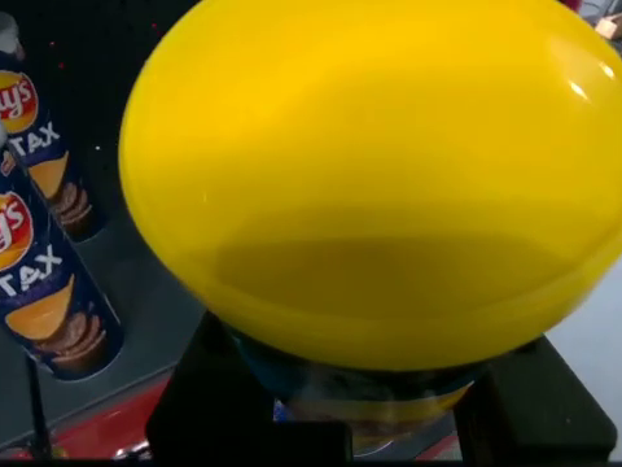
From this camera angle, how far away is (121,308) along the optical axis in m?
0.384

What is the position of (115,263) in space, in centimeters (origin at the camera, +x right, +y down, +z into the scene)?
(-19.2, 3.0, 41.9)

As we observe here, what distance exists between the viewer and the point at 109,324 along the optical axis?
0.334 metres

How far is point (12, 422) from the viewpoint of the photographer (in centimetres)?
31.8

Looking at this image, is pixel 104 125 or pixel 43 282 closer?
pixel 43 282

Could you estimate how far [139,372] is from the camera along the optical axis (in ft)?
1.114

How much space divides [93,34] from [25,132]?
14.8 centimetres

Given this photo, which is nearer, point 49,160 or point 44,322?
point 44,322

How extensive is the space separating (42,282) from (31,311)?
24 mm

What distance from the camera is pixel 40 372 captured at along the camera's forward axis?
344 millimetres

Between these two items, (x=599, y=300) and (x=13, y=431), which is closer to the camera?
(x=13, y=431)

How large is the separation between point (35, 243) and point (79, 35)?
0.289m

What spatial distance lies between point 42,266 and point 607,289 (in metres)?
1.727

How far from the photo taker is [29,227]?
246 millimetres

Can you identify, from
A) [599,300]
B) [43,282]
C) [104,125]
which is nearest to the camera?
[43,282]

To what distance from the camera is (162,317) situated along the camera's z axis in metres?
0.376

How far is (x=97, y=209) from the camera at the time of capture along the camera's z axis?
44.8 cm

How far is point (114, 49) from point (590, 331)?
156.0 centimetres

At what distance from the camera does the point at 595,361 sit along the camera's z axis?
4.260 feet

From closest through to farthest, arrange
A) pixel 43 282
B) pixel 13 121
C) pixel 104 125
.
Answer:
1. pixel 43 282
2. pixel 13 121
3. pixel 104 125

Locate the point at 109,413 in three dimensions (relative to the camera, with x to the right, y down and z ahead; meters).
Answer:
(-0.151, 0.136, 0.317)

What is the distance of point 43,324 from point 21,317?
14mm

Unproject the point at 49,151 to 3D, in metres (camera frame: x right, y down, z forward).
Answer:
(-0.232, -0.073, 0.380)
